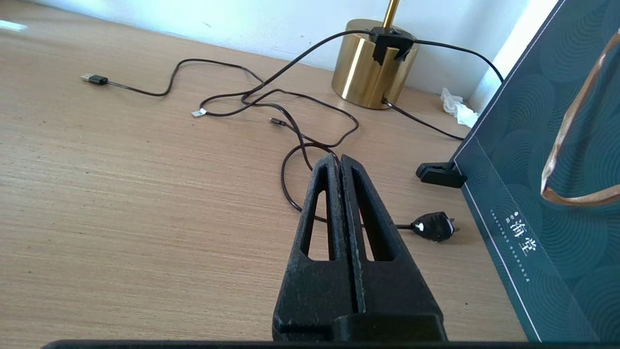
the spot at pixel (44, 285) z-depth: 22 centimeters
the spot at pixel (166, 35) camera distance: 55 centimeters
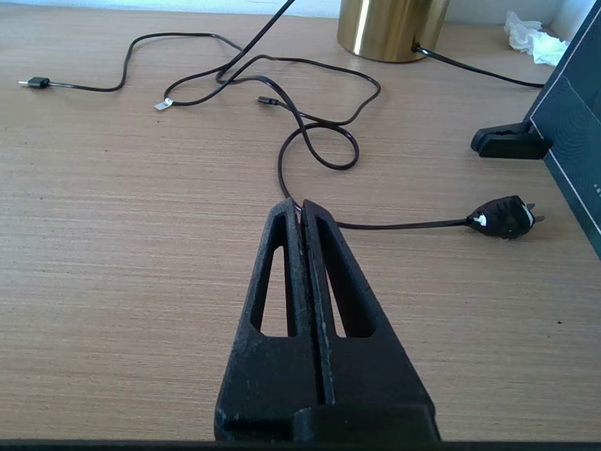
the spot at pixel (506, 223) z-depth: 31 centimeters
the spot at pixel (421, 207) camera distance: 33 centimeters
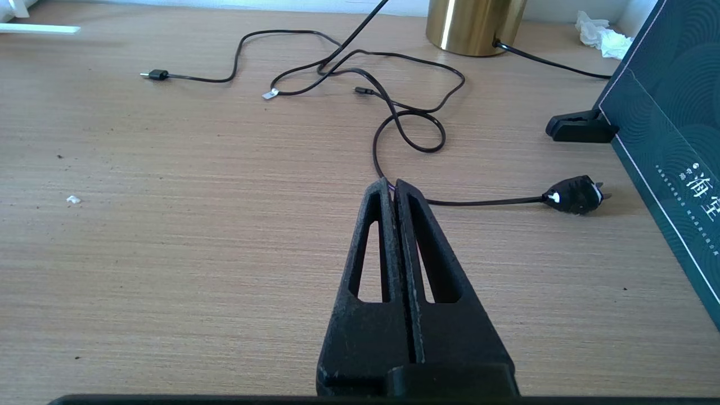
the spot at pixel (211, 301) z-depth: 25 centimeters
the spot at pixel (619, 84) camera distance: 35 centimeters
